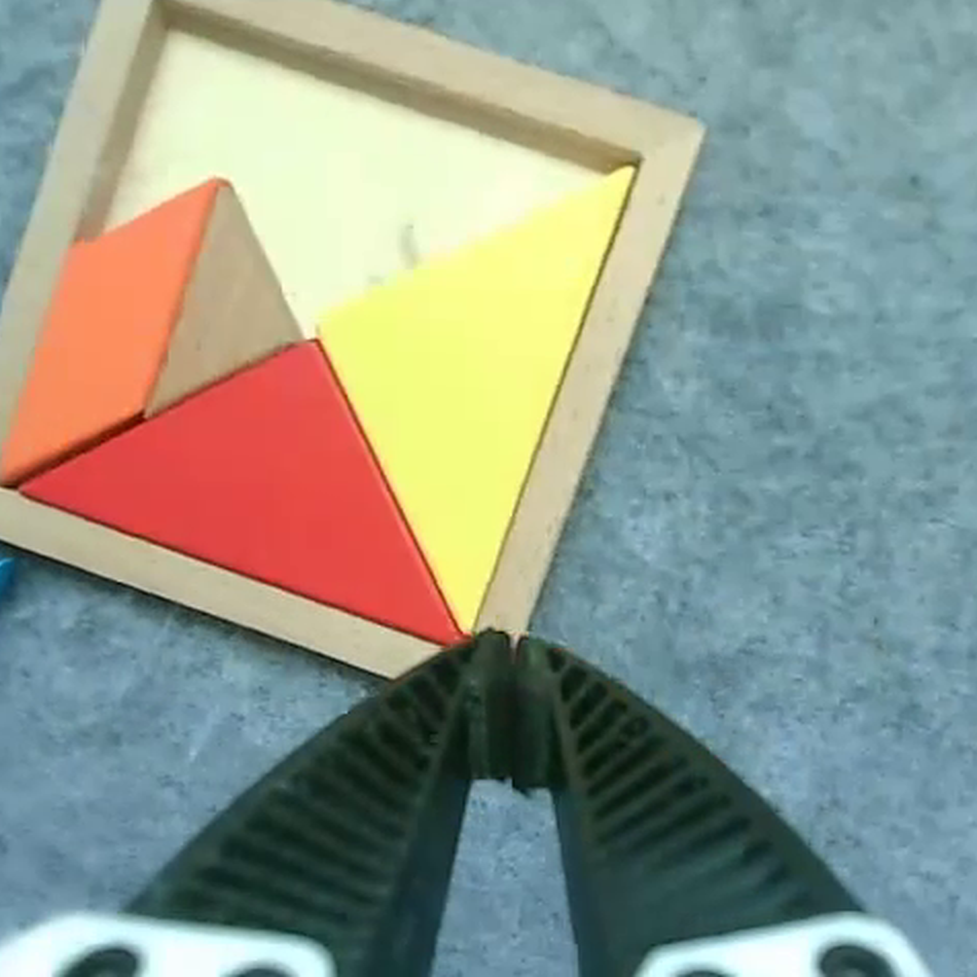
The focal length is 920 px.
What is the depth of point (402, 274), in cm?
18.3
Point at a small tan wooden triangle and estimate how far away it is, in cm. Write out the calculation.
Position in the image: (237, 319)
Endpoints: (184, 300), (299, 339)
Apparent span = √((299 − 184)² + (339 − 300)²) = 121 px
True span ≈ 2.4 cm
Depth = focal length × true span ÷ apparent span = 920 × 2.4 ÷ 121 = 18.2 cm
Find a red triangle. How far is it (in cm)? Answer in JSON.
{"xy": [254, 478], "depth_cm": 17.9}
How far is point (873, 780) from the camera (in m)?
0.181
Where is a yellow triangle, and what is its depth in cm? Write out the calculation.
Position in the image: (451, 354)
Endpoints: (324, 319), (552, 401)
Apparent span = √((552 − 324)² + (401 − 319)²) = 242 px
True span ≈ 4.6 cm
Depth = focal length × true span ÷ apparent span = 920 × 4.6 ÷ 242 = 17.5 cm
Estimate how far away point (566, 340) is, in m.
0.175
